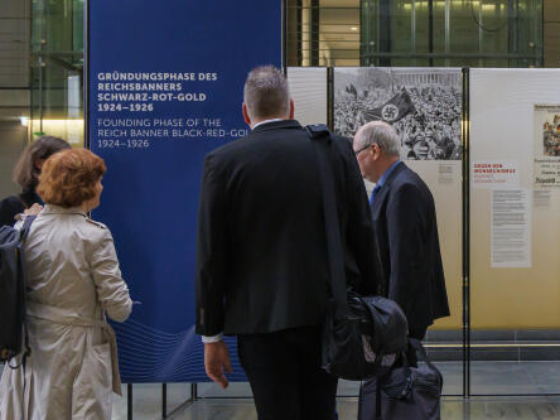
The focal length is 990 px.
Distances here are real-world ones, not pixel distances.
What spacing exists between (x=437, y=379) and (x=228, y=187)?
52.0 inches

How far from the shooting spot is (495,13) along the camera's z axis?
1280 cm

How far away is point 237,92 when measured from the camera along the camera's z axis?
5.03m

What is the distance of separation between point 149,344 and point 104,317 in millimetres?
1260

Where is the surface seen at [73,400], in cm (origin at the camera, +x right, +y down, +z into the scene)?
(-72, 68, 374)

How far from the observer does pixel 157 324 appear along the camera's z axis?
5111 mm

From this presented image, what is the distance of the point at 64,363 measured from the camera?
12.4ft

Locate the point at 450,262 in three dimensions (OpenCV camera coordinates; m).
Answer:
(1.27, 0.40, 7.33)

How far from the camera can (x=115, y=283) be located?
3.79 m

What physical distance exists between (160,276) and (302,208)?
5.95 feet

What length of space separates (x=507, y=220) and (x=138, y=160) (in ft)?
10.4

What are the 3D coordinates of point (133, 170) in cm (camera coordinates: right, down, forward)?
(-70, -19, 508)

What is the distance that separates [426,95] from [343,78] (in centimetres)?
63

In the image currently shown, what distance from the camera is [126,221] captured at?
507cm

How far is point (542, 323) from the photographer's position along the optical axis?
719cm

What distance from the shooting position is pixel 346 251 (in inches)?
141

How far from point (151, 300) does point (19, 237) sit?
53.9 inches

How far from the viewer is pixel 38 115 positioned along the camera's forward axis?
13.9m
